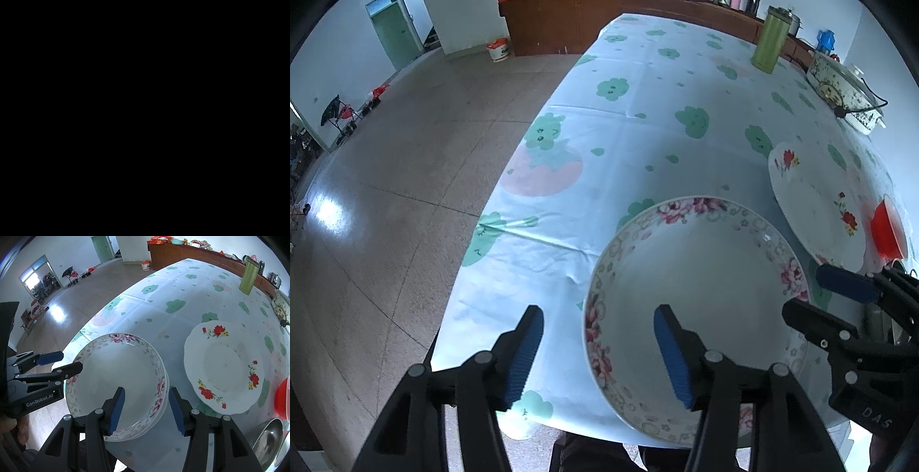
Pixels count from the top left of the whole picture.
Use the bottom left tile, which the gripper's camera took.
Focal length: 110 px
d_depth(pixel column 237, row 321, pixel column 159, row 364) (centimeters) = 5
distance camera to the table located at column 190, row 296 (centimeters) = 27
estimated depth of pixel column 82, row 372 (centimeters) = 19
